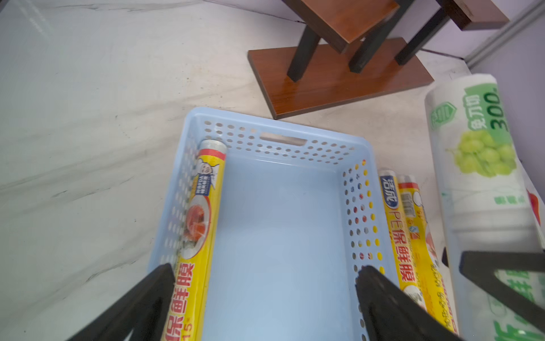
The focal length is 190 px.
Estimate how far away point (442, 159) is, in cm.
16.3
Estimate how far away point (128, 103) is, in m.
0.303
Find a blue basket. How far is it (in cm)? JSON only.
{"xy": [294, 246], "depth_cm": 27.9}
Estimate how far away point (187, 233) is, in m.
0.223
